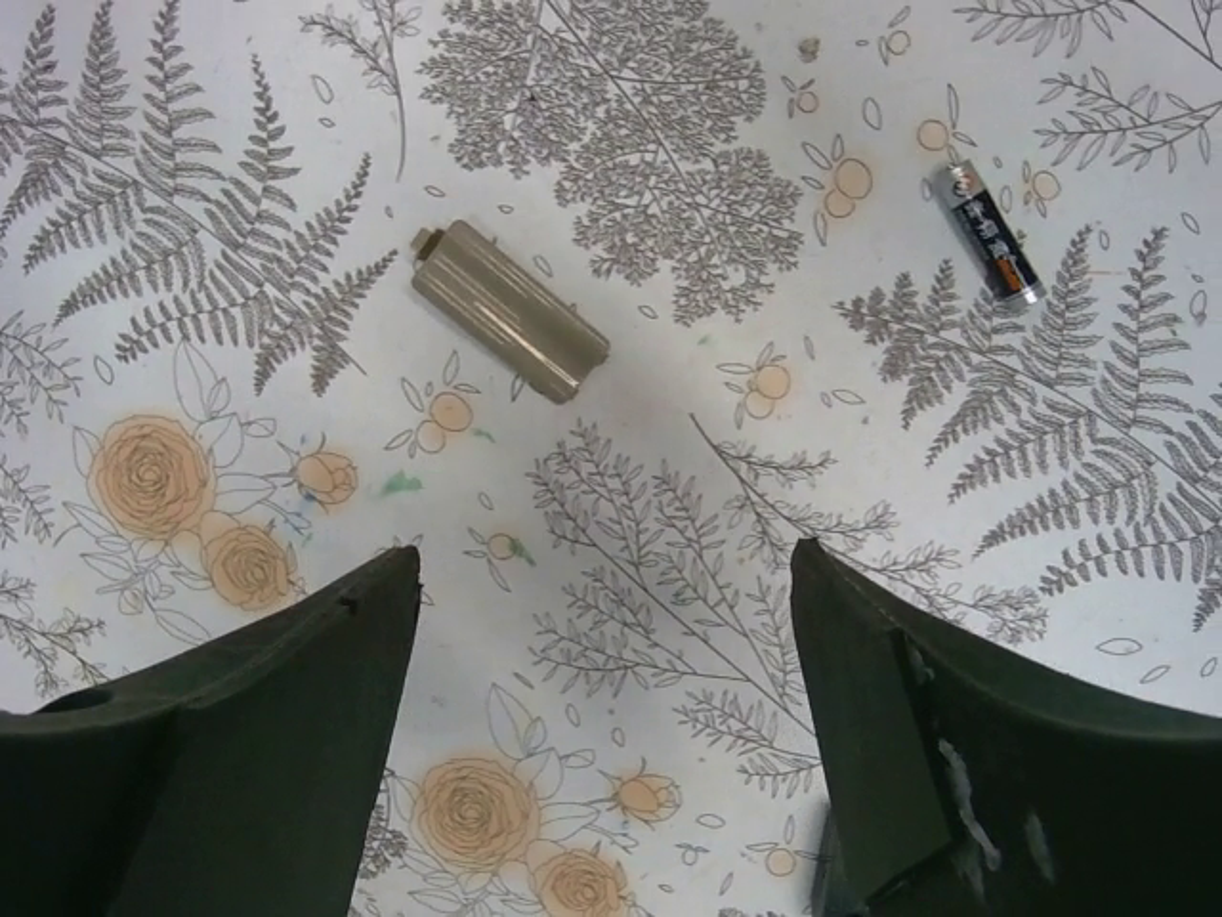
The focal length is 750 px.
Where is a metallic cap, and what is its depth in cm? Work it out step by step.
Pixel: (503, 306)
Edge pixels: (417, 235), (586, 376)
Size in pixels = sqrt((586 - 417)**2 + (376 - 235)**2) = 220 px
True size ~ 6.4 cm
Depth = focal length * true size / size in pixels = 750 * 6.4 / 220 = 21.8 cm
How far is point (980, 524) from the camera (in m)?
0.216
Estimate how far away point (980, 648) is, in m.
0.094
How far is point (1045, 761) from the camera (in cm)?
6.2
